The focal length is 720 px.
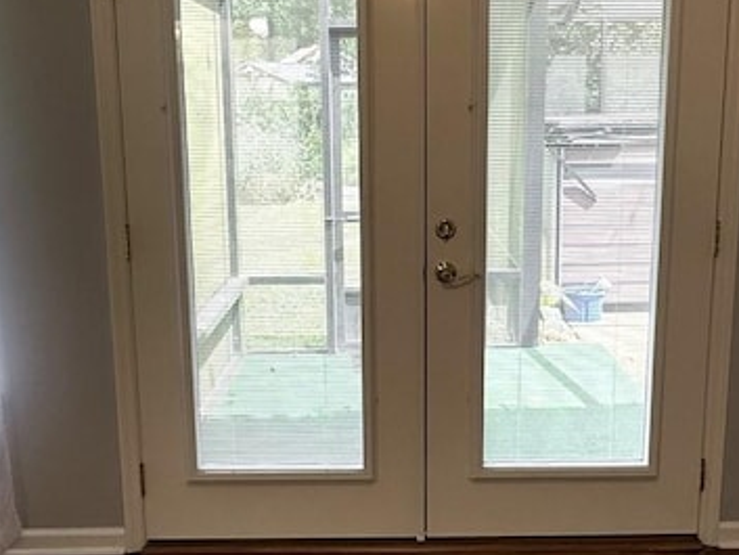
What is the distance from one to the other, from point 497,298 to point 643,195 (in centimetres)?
51

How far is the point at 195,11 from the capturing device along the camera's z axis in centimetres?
192

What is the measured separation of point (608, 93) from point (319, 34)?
2.66 ft

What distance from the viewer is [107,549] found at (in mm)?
2302

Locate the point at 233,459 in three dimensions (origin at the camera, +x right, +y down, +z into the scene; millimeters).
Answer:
(-412, 550, 2254)

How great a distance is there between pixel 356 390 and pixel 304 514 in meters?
0.44

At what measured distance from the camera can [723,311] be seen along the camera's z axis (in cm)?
206

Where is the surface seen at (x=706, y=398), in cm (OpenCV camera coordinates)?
(101, 36, 214)

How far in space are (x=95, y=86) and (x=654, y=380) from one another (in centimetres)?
181

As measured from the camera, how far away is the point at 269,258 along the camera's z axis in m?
2.08

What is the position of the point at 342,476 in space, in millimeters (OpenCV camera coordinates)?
(-80, 602, 2246)

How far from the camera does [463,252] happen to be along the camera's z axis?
2048 mm

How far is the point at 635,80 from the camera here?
75.4 inches

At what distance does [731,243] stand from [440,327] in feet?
2.85

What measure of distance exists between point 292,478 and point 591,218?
1.19 m

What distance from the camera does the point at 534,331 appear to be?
2.11 metres

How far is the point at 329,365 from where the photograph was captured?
2.16m

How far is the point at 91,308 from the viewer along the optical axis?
214cm
